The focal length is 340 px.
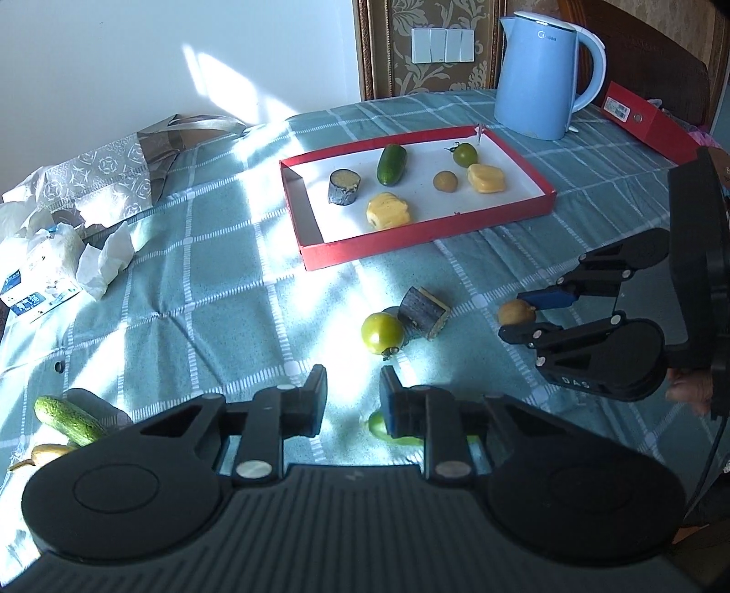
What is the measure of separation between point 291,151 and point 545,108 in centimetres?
45.0

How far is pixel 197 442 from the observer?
67mm

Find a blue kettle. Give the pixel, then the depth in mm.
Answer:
[543, 69], 420 mm

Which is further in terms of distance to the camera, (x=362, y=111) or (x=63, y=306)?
(x=362, y=111)

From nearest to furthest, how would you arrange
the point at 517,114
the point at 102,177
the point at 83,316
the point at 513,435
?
the point at 513,435, the point at 83,316, the point at 102,177, the point at 517,114

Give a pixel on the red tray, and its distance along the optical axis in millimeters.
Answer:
(424, 237), 345 millimeters

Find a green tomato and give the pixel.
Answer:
(382, 333)

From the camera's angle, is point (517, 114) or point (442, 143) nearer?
point (442, 143)

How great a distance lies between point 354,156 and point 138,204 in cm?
32.0

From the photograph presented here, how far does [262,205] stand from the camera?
1.363 ft

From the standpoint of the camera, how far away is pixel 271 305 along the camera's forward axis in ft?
1.037

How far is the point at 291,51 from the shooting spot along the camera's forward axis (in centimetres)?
61.9

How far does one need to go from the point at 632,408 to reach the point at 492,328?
0.164 metres

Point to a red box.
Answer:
(648, 123)

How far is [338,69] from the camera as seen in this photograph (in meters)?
0.687

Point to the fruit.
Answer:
[513,313]

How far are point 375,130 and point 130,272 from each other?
17.17 inches

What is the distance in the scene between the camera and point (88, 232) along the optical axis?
0.395 meters

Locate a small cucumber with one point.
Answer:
(69, 420)

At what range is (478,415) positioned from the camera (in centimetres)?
8.9

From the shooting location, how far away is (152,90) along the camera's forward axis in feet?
1.848

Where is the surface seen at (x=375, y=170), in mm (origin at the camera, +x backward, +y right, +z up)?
(-439, 29, 160)

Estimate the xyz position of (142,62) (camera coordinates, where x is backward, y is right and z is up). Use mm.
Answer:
(-505, -456, 490)
